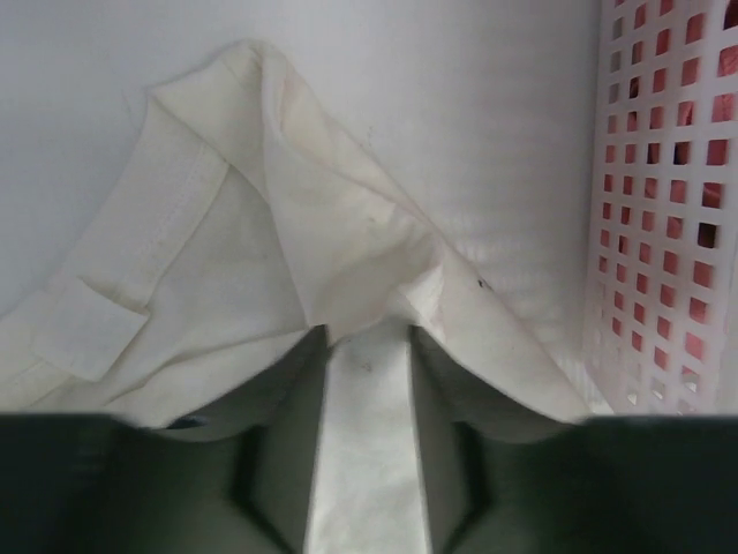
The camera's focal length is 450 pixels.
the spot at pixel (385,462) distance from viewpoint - 17.1 cm
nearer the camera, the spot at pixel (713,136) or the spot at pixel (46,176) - the spot at pixel (713,136)
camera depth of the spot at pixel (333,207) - 14.8 cm
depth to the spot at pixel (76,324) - 15.4 cm
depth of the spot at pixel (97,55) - 13.9 cm
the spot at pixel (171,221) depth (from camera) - 15.4 cm
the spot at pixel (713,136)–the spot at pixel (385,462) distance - 14.5 cm
